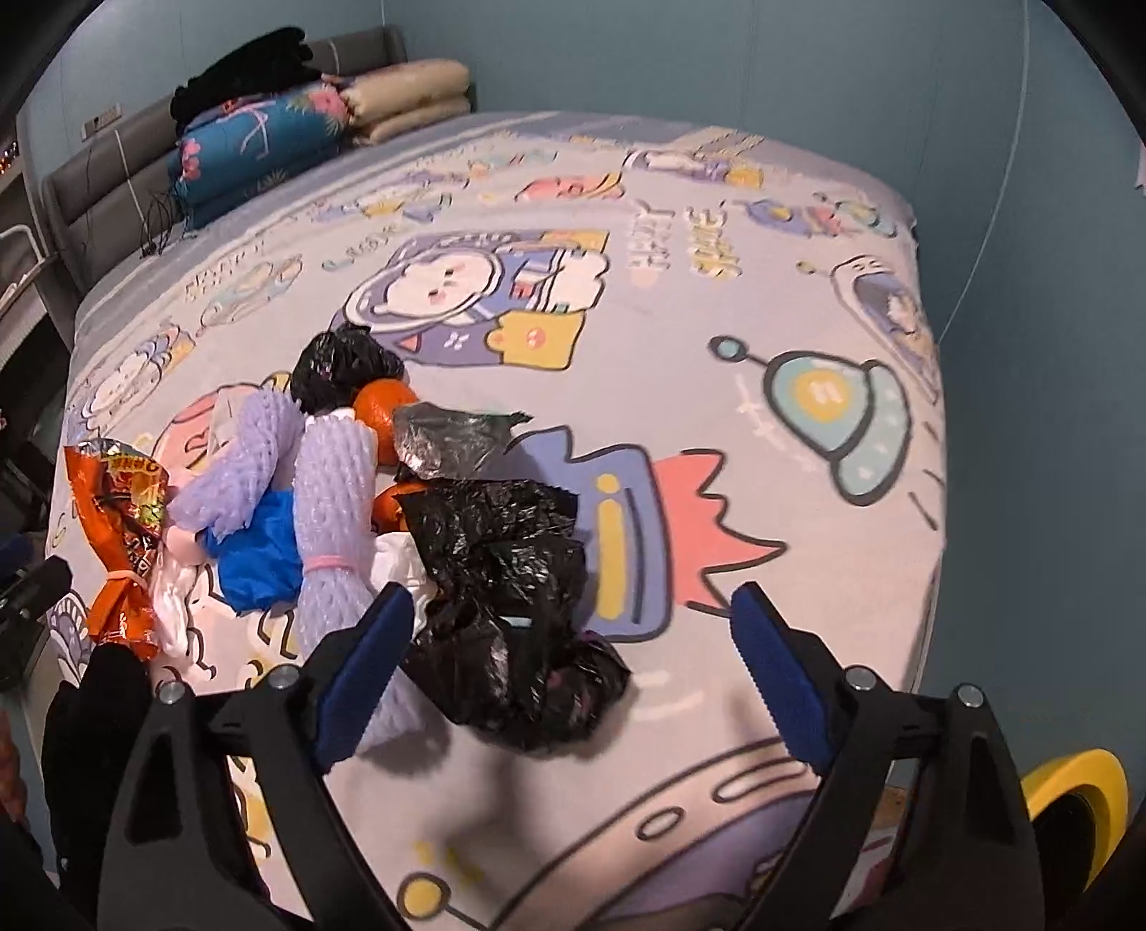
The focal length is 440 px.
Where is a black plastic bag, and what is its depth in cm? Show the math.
Pixel: (435, 441)
Endpoints: (455, 478), (463, 411)
Size in pixels = sqrt((463 - 455)**2 + (478 - 411)**2) = 67 px
True size ~ 3.2 cm
Distance = focal length * true size / size in pixels = 440 * 3.2 / 67 = 21.0 cm
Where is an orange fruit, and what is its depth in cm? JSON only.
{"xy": [376, 402], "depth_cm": 25.0}
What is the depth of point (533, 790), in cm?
14.1
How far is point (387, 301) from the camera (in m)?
0.379
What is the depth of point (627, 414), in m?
0.269
